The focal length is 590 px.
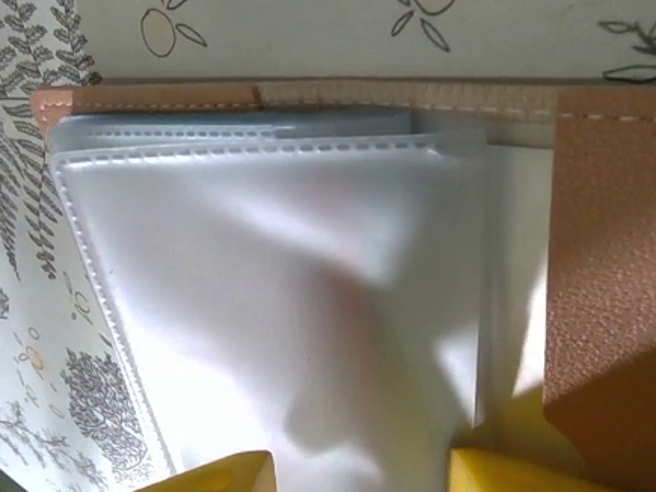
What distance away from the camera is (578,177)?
0.206 feet

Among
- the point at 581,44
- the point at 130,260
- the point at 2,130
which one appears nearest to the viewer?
the point at 581,44

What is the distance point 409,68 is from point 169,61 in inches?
1.85

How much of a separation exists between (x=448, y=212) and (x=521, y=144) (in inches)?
0.49

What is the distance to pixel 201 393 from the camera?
0.117 metres

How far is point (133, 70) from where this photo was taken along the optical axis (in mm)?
108

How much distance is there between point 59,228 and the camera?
0.501 ft

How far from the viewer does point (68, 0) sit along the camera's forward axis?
112mm

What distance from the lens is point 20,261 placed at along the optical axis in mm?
177

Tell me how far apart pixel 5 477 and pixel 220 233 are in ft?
0.939

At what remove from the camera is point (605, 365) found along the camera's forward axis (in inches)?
2.68

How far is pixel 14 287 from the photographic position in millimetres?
188

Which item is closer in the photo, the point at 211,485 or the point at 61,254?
the point at 211,485

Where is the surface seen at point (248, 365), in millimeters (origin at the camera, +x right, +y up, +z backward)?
(-14, -21, -105)

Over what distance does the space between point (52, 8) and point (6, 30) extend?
21 millimetres

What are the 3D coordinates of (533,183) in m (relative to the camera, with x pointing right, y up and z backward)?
(0.024, 0.007, -0.068)

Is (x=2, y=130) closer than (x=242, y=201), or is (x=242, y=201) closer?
(x=242, y=201)

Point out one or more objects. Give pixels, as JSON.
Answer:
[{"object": "clear sleeves", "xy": [294, 316]}]
